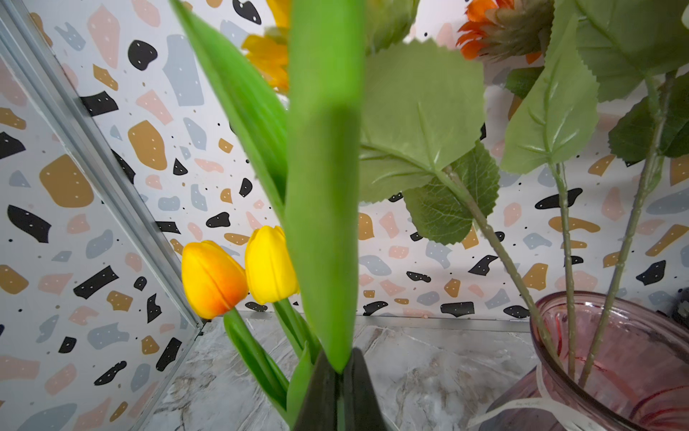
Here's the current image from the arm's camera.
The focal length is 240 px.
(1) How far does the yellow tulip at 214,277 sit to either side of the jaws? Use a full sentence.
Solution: To be in line with the yellow tulip at 214,277, the fingertips should slide 7.1 cm left.
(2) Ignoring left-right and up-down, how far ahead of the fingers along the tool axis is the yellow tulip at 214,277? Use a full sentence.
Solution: The axial distance from the jaws to the yellow tulip at 214,277 is 4.6 cm.
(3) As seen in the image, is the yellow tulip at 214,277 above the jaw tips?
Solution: Yes.
